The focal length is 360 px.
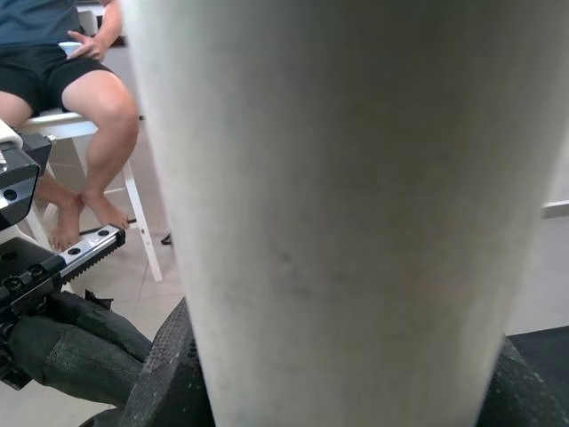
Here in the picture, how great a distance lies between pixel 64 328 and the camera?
176 millimetres

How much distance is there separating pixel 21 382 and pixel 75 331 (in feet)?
0.11

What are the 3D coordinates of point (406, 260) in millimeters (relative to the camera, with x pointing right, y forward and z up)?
(17, 52, -7)

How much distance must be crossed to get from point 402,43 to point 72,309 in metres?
0.20

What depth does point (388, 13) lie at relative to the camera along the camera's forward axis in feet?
0.13

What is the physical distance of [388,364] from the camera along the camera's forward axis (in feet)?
0.20

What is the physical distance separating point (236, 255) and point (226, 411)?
0.106ft

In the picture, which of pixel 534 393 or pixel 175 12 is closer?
pixel 175 12

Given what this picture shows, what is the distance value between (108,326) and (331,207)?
0.592ft

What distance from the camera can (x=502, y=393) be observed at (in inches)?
2.51

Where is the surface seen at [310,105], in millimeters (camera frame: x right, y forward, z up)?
(3, 43, 13)

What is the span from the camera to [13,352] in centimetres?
16.8

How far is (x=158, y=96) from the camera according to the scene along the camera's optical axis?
4.8 cm

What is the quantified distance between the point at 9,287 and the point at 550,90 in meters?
0.20

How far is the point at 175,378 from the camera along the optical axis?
6.3cm

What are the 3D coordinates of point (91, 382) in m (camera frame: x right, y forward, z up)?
(-0.095, 0.173, -0.083)

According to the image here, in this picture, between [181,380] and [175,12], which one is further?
[181,380]

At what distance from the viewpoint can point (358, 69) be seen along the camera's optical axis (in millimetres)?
42

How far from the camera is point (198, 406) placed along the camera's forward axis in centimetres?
6.3
